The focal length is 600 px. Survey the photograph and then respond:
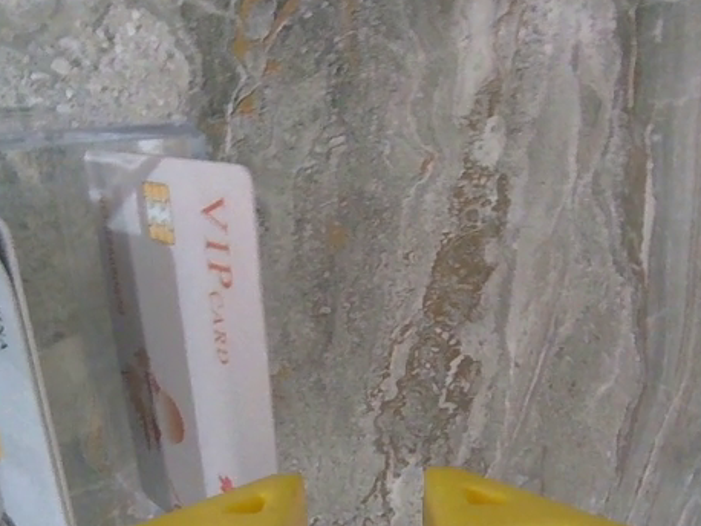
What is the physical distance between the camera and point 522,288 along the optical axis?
0.755 feet

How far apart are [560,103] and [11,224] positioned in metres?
0.18

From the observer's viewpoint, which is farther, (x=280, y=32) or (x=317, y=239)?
(x=317, y=239)

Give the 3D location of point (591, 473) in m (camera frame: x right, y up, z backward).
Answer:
(0.115, -0.101, -0.282)

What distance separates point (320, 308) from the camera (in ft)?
0.63

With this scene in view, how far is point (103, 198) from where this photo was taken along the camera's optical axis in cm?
15.3

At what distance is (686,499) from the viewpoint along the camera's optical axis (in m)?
0.33

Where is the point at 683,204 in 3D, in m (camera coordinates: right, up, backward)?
(0.148, 0.026, -0.261)

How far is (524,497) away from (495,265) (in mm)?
149

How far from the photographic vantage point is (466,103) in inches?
7.77

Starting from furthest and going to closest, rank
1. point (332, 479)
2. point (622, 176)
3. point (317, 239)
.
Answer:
1. point (622, 176)
2. point (332, 479)
3. point (317, 239)

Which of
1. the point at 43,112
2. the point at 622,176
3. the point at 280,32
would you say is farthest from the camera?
the point at 622,176

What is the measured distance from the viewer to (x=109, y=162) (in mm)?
152

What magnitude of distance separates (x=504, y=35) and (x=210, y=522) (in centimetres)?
17.8

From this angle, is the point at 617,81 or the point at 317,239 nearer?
the point at 317,239

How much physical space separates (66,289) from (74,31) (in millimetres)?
64

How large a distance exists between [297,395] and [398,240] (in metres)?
0.06

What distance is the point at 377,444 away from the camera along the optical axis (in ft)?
0.71

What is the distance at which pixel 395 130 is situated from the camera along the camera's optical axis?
0.19 m

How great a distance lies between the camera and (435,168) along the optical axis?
0.652ft

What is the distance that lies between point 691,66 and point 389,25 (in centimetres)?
14.3

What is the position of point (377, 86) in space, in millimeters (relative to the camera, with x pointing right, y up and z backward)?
(8, 54, -182)

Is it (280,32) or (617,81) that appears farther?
(617,81)
